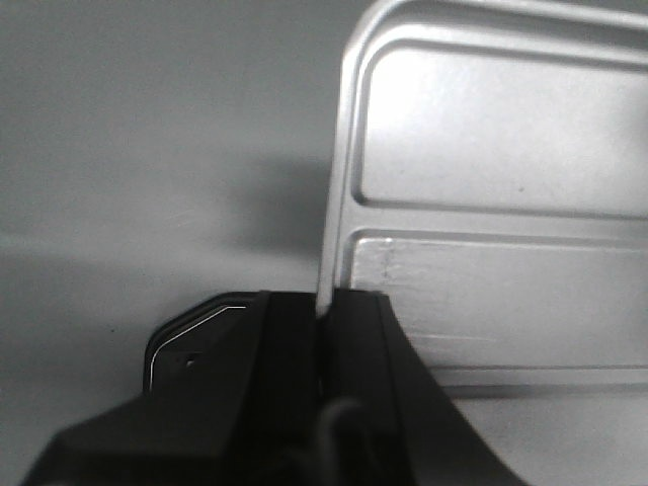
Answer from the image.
**Let me know how far beyond the spot at pixel [544, 175] the spot at pixel [32, 228] sits along the viewing direction. (Unit: cm)**
79.4

**Let me know how far beyond the spot at pixel [255, 329] the grey worktop at [153, 152] sits along the viewing direction. (Unit: cm)**
83.5

**Estimate the distance between the camera and the spot at pixel [467, 264]. (Unit: cm)**
14.8

